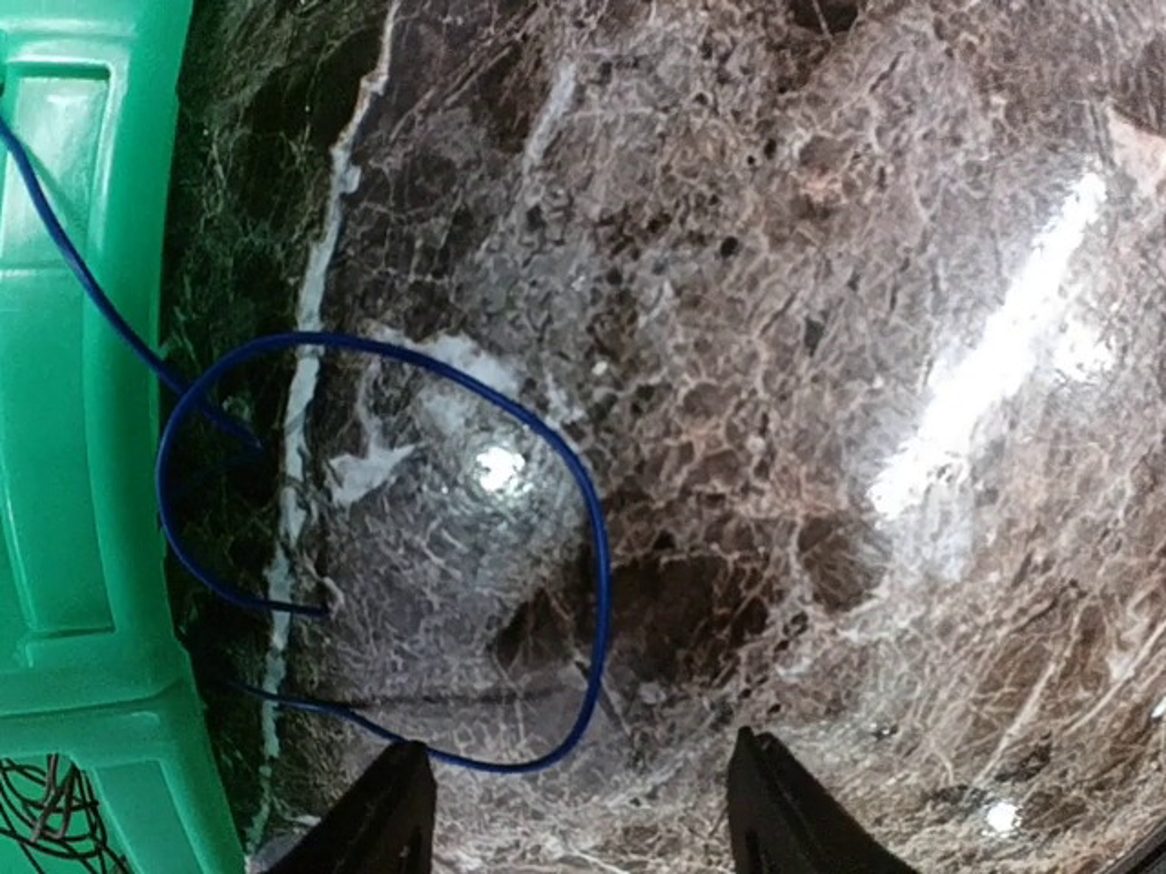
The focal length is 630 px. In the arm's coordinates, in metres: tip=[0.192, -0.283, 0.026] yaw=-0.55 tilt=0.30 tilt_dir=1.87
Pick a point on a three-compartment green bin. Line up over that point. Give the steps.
Three-compartment green bin: at (99, 691)
Going straight down, the gripper lands at: (601, 716)
Offset right in the image ~ -0.081 m
Offset up in the image ~ 0.014 m
Image right, in the arm's axes = (cos(yaw), sin(yaw)) = (cos(-0.55), sin(-0.55)) = (0.853, -0.523)
Image up, in the arm's axes = (-sin(yaw), cos(yaw)) = (0.523, 0.853)
Move = offset right * image right + offset up * image up = -0.081 * (0.853, -0.523) + 0.014 * (0.523, 0.853) = (-0.062, 0.054) m
Goal = tip + move = (0.192, -0.283) + (-0.062, 0.054) = (0.130, -0.229) m
Length of the move = sqrt((-0.062)**2 + 0.054**2) = 0.082 m
Lined up before moving (within 0.02 m)? 0.082 >= 0.02, so no
